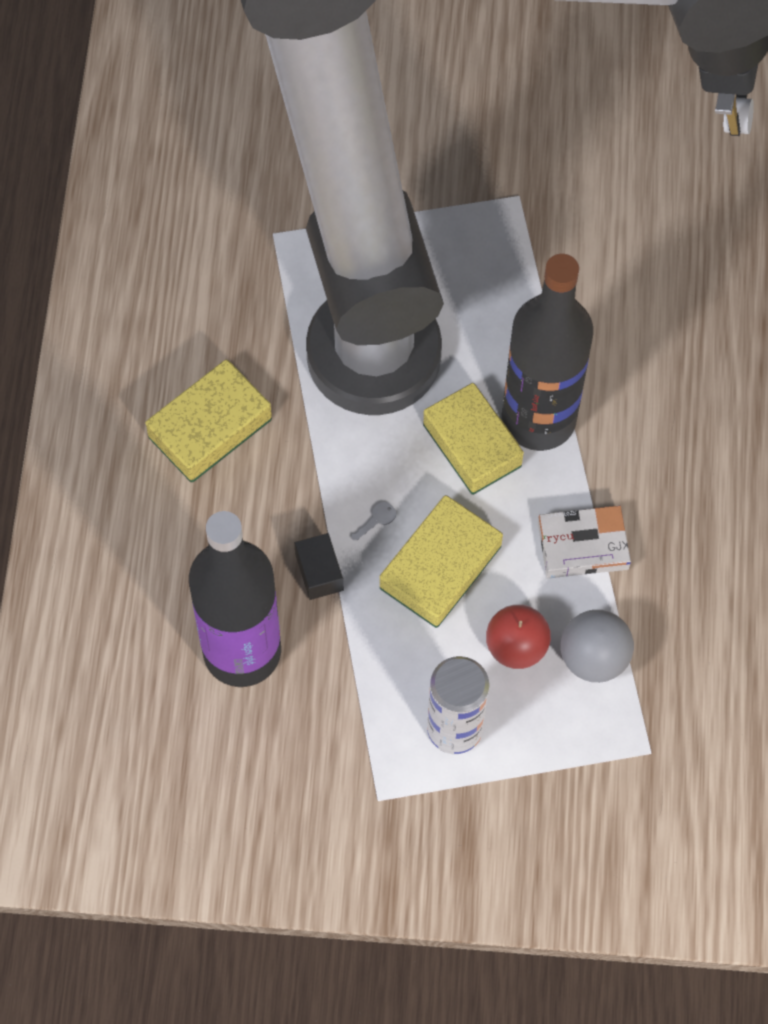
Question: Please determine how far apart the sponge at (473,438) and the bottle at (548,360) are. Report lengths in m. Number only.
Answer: 0.17

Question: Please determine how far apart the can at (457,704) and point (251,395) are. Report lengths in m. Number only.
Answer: 0.42

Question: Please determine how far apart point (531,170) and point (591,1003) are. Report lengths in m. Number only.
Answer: 1.14

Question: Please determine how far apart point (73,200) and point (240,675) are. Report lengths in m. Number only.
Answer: 0.57

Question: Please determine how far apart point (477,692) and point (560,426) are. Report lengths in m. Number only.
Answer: 0.33

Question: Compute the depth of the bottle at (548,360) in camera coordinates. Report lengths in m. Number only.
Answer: 2.11

